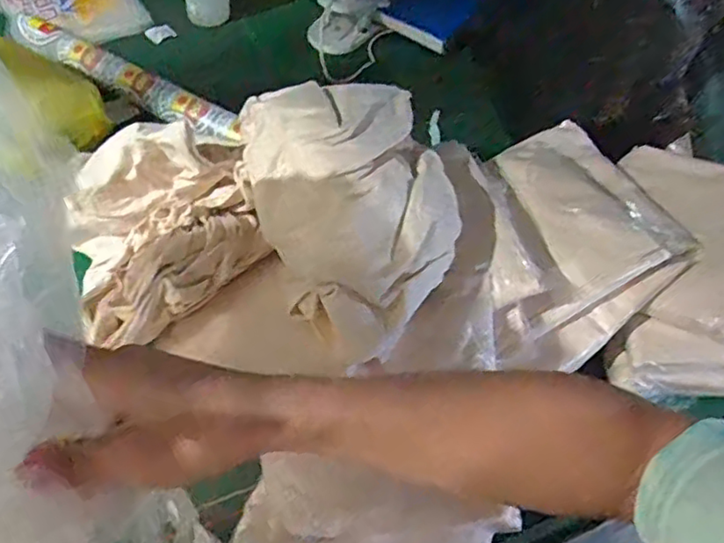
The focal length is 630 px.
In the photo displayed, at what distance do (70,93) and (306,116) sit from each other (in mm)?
363

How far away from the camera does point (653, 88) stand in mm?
749

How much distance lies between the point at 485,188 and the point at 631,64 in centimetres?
28.5

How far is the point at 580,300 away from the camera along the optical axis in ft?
1.976

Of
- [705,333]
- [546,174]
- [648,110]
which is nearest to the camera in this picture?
[705,333]

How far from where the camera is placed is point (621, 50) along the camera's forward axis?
756 mm

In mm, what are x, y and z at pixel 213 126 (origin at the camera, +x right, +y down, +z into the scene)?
(-188, -183, 781)

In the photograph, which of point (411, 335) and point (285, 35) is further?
point (285, 35)

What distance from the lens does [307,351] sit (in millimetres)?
503

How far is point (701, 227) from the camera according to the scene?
743mm

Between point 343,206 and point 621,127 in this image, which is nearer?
point 343,206

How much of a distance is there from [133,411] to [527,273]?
1.250ft

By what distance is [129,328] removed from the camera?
1.694ft

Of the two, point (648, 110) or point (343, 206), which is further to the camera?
point (648, 110)

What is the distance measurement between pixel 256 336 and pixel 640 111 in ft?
1.828

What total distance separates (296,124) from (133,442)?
328 mm

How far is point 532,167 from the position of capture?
0.679 metres

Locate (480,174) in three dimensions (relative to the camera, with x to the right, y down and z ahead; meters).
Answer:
(0.118, -0.097, 0.637)

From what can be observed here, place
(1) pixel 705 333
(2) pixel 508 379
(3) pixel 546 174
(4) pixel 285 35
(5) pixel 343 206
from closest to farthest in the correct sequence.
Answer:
1. (2) pixel 508 379
2. (5) pixel 343 206
3. (1) pixel 705 333
4. (3) pixel 546 174
5. (4) pixel 285 35

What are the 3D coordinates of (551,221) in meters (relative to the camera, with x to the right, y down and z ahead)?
(0.186, -0.049, 0.635)

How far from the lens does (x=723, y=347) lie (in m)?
0.608

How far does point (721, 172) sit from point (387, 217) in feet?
1.349

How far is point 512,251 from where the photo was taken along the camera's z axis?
57.1 centimetres
